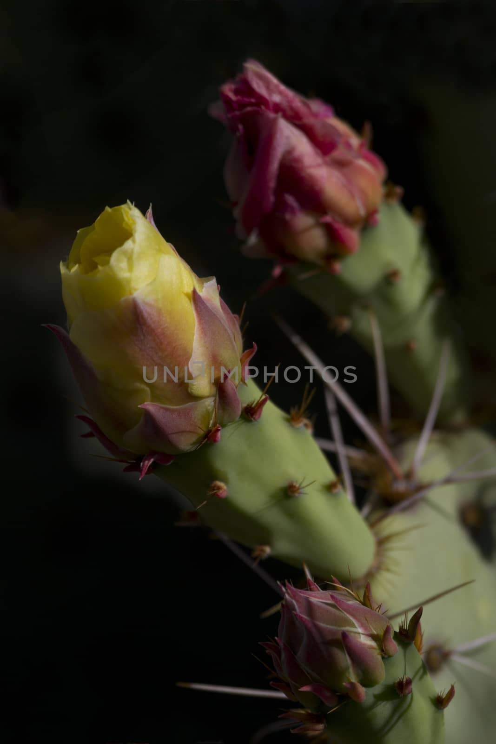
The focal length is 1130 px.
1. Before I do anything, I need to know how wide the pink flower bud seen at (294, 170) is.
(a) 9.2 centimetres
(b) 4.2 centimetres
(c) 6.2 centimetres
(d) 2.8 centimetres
d
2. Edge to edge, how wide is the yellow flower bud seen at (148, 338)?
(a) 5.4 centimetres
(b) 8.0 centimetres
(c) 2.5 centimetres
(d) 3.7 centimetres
c
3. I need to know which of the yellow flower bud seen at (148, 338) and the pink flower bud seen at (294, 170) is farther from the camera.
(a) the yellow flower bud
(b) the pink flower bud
b
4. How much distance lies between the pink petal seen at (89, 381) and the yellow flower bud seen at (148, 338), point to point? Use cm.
1.2 centimetres
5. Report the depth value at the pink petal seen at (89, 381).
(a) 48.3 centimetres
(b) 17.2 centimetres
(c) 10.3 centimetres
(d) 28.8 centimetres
b
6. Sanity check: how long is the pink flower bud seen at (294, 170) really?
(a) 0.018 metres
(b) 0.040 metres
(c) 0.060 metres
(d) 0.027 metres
b
